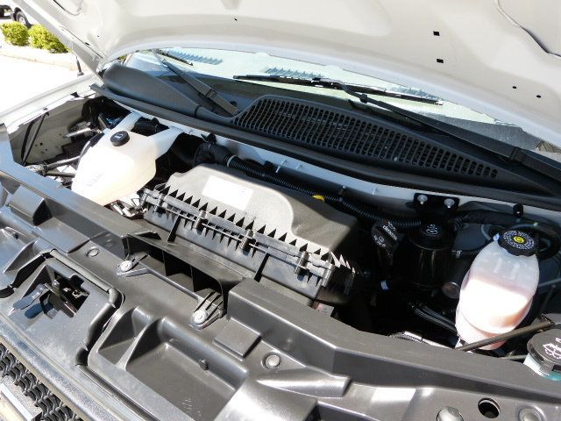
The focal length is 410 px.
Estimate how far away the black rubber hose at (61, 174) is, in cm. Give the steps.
Opposite edges: (46, 173), (74, 175)
Physical size ≈ 8.0 cm
Size in pixels = √((74 − 46)² + (175 − 173)²) = 28 px
Depth = focal length × physical size ÷ size in pixels = 410 × 8.0 ÷ 28 = 117.1 cm
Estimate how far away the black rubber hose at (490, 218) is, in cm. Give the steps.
Opposite edges: (453, 217), (519, 221)
Physical size ≈ 10.6 cm
Size in pixels = √((519 − 453)² + (221 − 217)²) = 66 px
Depth = focal length × physical size ÷ size in pixels = 410 × 10.6 ÷ 66 = 65.8 cm
